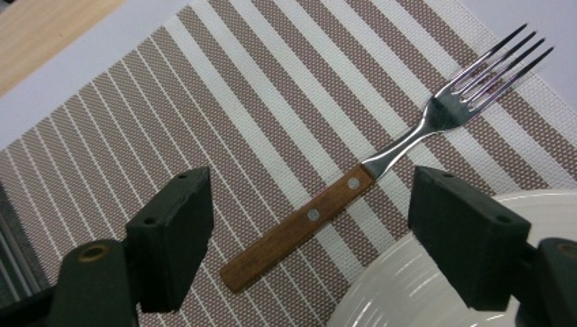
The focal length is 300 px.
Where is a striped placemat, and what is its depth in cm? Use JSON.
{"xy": [267, 89], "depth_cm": 18.7}
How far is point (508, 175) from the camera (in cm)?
15.8
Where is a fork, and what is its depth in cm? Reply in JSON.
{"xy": [475, 89], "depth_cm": 16.8}
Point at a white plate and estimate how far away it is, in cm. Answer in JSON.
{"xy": [402, 294], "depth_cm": 12.6}
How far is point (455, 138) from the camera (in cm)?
16.5
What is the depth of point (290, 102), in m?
0.18
